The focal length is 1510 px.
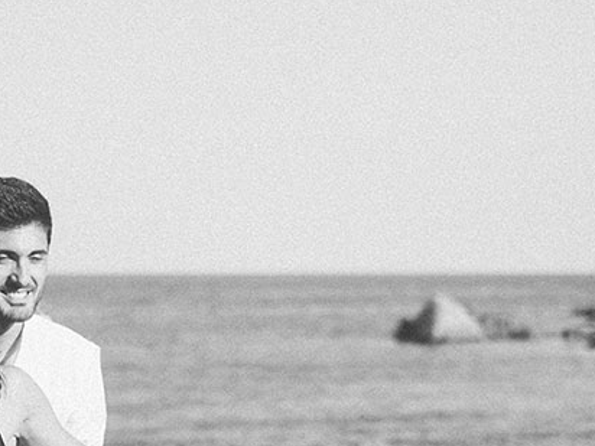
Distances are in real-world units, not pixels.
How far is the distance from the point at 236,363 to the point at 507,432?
2306 centimetres

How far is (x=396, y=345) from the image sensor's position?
68764 millimetres

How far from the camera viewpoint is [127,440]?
31237 millimetres

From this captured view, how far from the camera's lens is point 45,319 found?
20.5ft

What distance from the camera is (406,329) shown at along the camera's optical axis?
239ft

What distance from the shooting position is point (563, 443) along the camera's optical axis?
1227 inches

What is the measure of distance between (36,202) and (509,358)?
53807 mm

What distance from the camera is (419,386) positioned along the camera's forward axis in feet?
153

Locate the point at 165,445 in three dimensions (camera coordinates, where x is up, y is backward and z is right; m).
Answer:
(-4.55, -30.84, -2.70)

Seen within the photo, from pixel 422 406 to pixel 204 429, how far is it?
26.1 ft

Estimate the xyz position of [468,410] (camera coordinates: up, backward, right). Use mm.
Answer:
(-4761, -38548, 4329)

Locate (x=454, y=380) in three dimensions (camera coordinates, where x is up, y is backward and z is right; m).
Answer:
(-5.07, -48.93, 5.03)

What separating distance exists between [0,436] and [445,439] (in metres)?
27.7

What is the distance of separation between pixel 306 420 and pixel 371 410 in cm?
303

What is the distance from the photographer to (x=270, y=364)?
2173 inches

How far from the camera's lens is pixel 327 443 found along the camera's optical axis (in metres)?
31.5

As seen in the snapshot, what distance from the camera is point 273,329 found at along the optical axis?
79.6 metres
